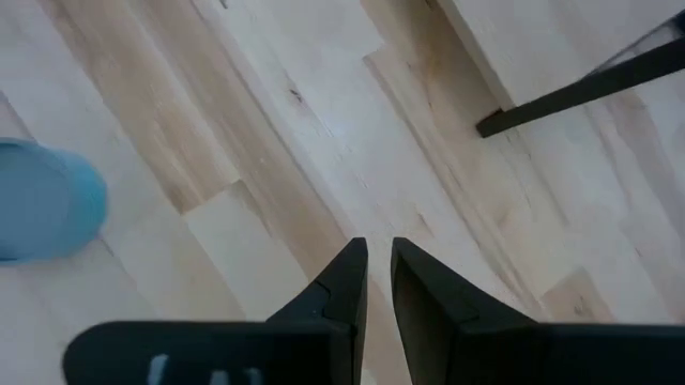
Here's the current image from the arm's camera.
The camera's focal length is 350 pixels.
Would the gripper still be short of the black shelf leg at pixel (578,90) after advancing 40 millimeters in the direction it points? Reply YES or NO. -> YES
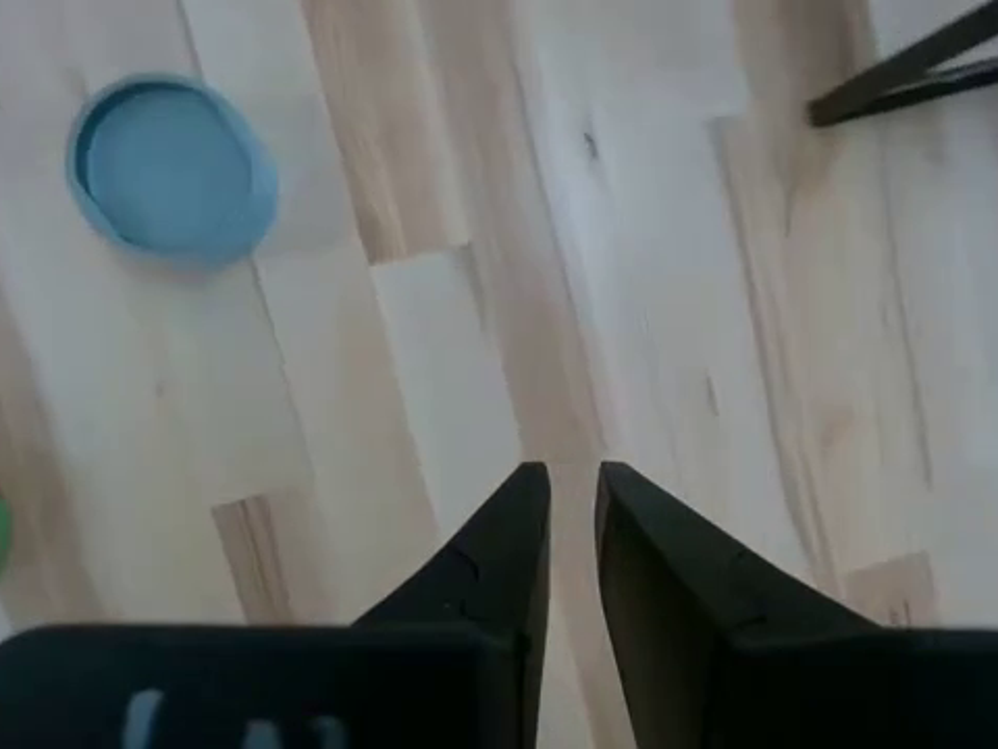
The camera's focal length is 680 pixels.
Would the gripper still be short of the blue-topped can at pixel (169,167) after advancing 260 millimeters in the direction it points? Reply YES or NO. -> NO
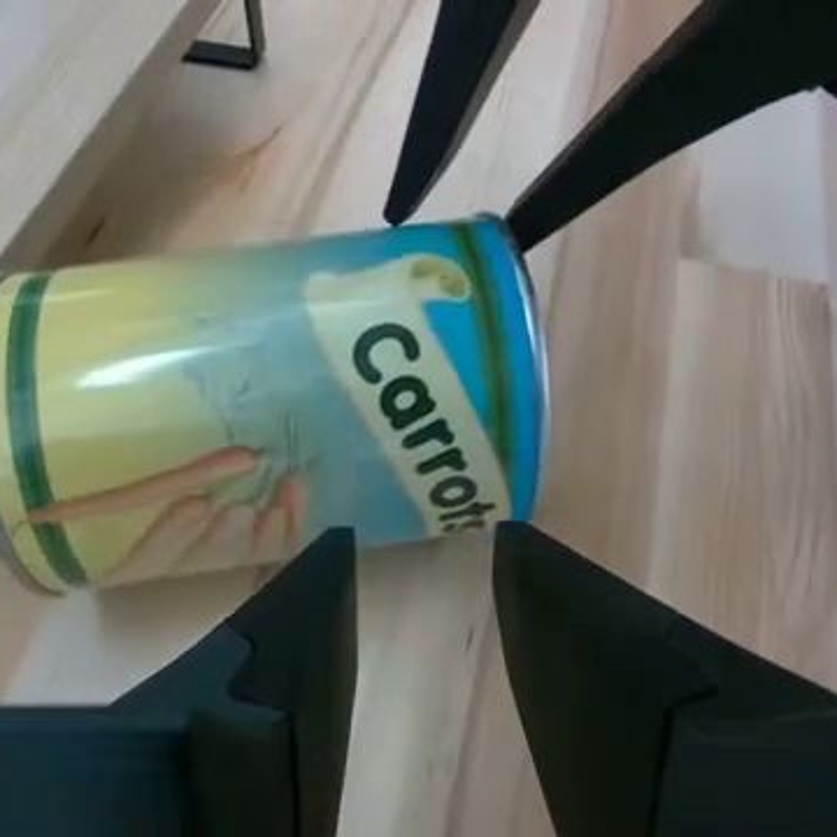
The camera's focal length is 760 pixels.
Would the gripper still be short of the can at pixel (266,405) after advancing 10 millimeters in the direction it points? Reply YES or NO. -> YES
